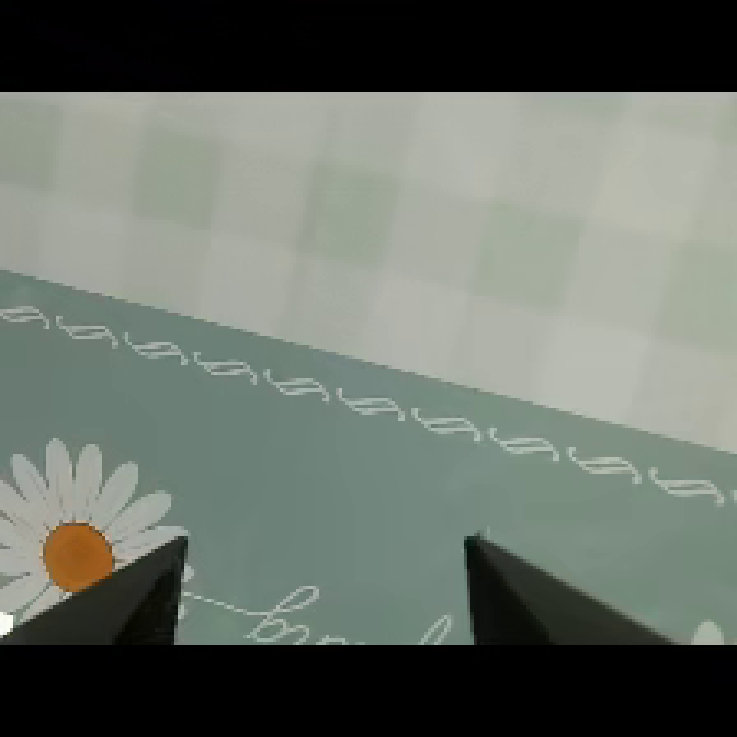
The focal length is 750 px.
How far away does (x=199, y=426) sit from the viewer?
0.368 meters

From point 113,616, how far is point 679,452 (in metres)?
0.274

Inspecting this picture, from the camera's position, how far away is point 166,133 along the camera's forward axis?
0.345 m

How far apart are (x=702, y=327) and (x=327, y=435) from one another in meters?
0.170

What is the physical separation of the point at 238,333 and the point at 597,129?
0.586 feet

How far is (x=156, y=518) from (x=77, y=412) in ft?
0.216

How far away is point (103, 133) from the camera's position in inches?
13.81

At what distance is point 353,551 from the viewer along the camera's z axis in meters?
0.364

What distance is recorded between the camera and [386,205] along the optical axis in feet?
1.096

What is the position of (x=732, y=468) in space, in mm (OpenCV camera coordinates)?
(179, 26, 329)

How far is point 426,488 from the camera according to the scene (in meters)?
0.354

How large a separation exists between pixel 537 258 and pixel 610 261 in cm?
3.0

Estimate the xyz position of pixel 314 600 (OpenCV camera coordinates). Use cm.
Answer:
(-0.3, 9.4, 37.0)

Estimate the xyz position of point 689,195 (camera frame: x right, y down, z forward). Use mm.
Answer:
(152, -88, 313)

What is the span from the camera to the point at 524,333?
0.334 m

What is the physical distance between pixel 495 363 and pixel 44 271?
220 millimetres

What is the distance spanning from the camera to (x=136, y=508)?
1.248 ft

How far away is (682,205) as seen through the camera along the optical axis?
0.314m
